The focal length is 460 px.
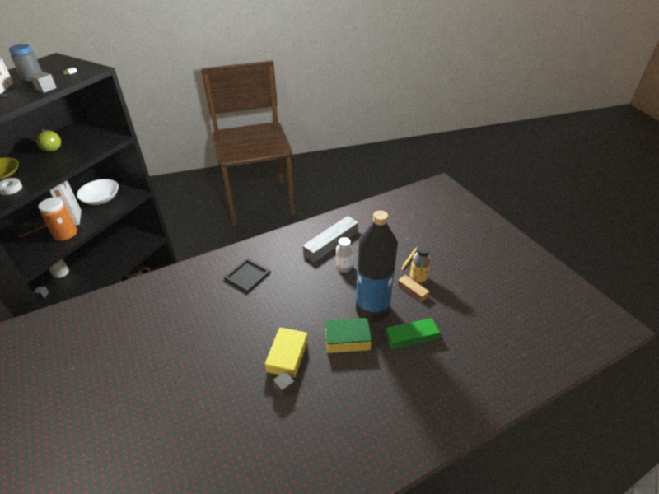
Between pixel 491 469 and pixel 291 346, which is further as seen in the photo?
pixel 491 469

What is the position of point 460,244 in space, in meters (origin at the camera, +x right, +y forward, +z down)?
(0.393, 1.370, -0.006)

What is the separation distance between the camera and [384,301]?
111.3cm

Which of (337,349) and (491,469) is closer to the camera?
(337,349)

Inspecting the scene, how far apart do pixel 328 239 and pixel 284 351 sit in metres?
0.399

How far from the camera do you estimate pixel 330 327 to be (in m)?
1.097

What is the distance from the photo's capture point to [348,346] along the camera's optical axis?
107.6 cm

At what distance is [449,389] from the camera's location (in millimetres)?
1018

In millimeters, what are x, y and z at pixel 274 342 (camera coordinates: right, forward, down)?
(-128, 1065, 223)

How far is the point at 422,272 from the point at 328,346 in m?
0.331

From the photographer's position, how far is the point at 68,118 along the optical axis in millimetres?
1768

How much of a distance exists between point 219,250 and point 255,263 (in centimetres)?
13.4

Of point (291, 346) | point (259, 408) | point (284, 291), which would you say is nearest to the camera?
point (259, 408)

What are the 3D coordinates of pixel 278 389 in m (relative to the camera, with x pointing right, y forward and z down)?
(-0.113, 1.008, 0.315)

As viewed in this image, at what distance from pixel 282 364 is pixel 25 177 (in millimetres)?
1126

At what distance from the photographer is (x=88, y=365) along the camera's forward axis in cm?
106.9

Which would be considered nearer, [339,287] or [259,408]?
[259,408]

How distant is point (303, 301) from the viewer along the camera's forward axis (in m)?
1.209

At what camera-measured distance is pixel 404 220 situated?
57.42 inches

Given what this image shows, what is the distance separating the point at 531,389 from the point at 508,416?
0.092 m

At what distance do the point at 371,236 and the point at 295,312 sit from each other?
1.054 ft

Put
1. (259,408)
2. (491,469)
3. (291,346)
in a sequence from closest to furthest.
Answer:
(259,408) < (291,346) < (491,469)

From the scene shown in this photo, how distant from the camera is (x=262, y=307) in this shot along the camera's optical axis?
119.6 centimetres
